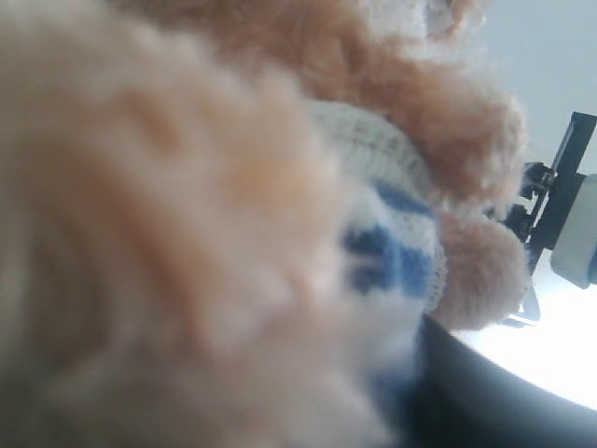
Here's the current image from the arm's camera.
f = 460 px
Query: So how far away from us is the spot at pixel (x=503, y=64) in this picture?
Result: 27.3 in
